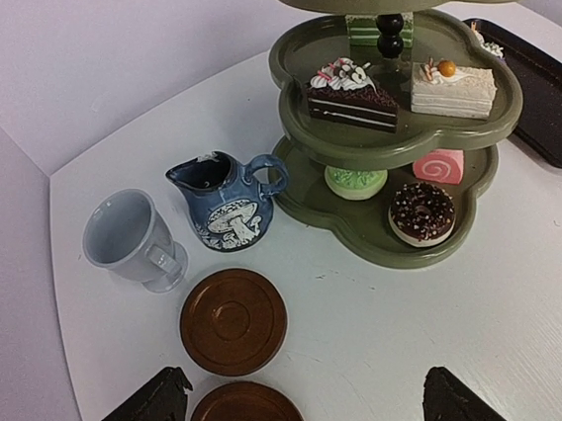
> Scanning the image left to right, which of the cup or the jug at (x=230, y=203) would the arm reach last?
The jug
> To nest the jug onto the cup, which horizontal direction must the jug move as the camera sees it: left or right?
Left
